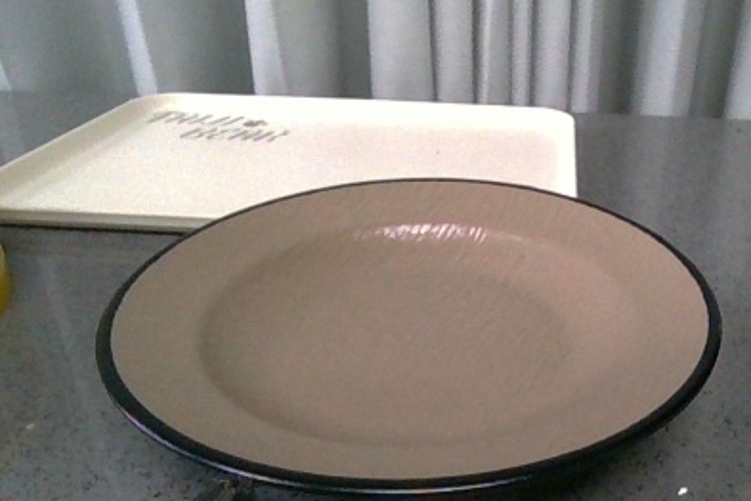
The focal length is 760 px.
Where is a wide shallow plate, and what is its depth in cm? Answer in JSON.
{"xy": [409, 333], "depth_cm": 32.8}
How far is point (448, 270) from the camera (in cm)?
36.1
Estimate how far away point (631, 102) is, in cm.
73.1
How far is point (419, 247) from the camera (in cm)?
36.9
